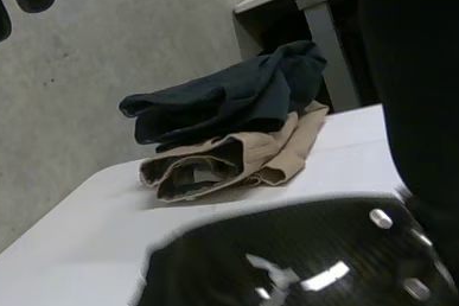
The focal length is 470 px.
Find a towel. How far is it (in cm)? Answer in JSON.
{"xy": [246, 158], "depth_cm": 54.2}
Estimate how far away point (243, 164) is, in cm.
54.5
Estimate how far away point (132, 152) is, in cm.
110.4
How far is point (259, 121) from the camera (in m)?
0.587
